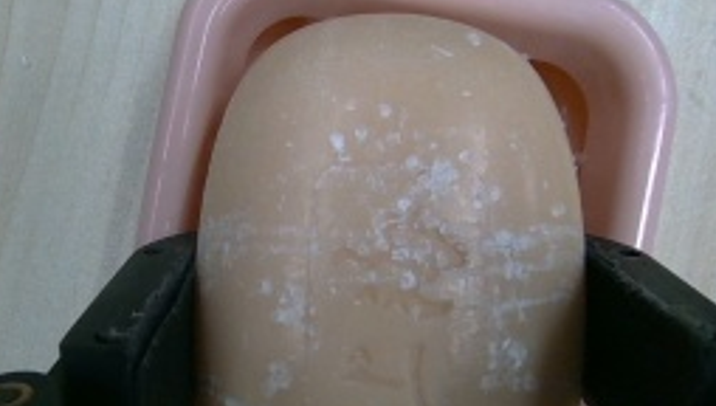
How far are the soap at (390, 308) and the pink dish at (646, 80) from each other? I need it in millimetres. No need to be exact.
~69 mm
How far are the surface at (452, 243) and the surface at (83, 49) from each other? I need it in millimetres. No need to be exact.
~99 mm
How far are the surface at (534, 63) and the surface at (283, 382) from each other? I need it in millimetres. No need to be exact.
~81 mm
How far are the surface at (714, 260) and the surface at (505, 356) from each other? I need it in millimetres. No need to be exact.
~87 mm
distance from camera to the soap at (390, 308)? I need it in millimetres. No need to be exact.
~74 mm
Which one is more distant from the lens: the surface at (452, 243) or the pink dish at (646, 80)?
the pink dish at (646, 80)
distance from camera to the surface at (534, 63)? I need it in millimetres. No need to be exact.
~122 mm
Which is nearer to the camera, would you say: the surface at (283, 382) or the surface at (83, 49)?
the surface at (283, 382)
